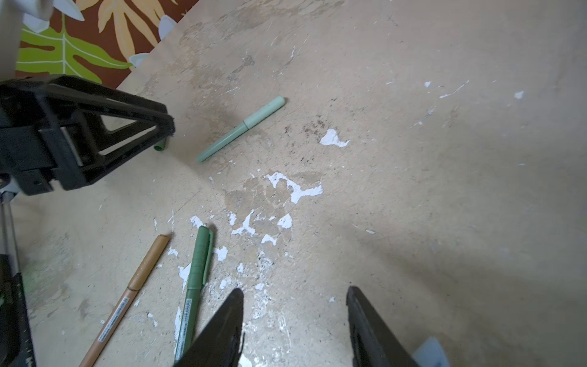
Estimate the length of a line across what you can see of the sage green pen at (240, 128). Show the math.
Real size ≈ 13.9 cm
Edges: (197, 159), (284, 98)
Size in the image = √((284 - 197)² + (159 - 98)²) = 106 px
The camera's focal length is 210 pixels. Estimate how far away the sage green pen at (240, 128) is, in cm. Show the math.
Distance = focal length · real size / size in the image = 210 · 13.9 / 106 = 27.5 cm
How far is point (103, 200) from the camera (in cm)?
32.2
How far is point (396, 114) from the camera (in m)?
0.212
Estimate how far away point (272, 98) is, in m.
0.288
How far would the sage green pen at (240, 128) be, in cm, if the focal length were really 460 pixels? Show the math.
Distance = focal length · real size / size in the image = 460 · 13.9 / 106 = 60.3 cm
